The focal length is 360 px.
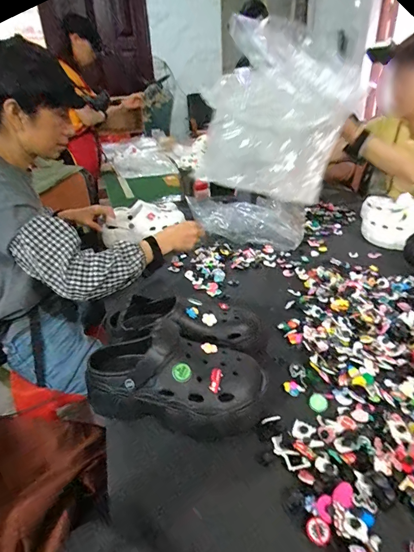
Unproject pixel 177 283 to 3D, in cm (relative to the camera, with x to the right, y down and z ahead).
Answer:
(-7.3, 1.8, 87.2)

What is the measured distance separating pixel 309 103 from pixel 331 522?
764 millimetres

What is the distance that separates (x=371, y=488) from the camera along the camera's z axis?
0.426 metres

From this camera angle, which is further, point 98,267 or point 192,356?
point 98,267

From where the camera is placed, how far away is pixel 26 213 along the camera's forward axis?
0.791 m

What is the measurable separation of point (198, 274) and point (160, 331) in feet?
1.257

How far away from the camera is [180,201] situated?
1.502 m

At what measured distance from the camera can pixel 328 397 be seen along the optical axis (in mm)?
544

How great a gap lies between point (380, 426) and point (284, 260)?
520mm

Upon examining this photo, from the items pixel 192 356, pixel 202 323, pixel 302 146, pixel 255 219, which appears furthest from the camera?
pixel 255 219

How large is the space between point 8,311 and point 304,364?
0.725 m

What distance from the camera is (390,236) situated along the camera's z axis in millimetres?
956

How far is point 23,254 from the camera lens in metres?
0.737

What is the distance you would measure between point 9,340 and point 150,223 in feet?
1.586

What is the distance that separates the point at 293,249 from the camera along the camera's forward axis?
0.978 m

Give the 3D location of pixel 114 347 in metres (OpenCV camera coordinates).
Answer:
(-0.151, 0.118, 0.582)

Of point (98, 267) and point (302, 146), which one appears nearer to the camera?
point (98, 267)

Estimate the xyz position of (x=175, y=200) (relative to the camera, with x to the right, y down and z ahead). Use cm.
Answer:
(-13.6, -32.3, 151.5)

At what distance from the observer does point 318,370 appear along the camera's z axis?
588 mm

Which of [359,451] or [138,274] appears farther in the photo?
[138,274]

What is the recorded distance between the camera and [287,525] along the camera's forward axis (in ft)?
1.312

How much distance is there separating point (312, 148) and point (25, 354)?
90.2cm

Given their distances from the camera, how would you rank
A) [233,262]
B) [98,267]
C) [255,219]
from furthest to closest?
[255,219]
[233,262]
[98,267]
